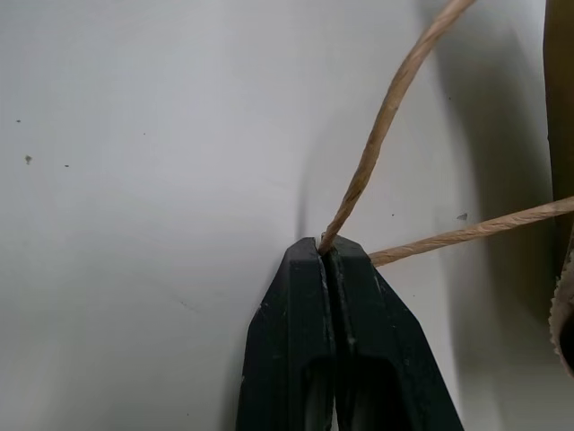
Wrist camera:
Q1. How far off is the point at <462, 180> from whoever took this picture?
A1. Its depth is about 12.4 centimetres.

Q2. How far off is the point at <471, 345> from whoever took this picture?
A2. Its depth is about 10.4 centimetres.

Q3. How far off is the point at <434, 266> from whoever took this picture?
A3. Its depth is about 10.7 centimetres.

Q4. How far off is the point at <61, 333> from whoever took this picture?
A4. Its depth is about 8.1 centimetres.

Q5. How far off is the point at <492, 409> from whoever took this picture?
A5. Its depth is about 10.0 centimetres.

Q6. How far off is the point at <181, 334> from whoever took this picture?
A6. Its depth is about 8.7 centimetres.

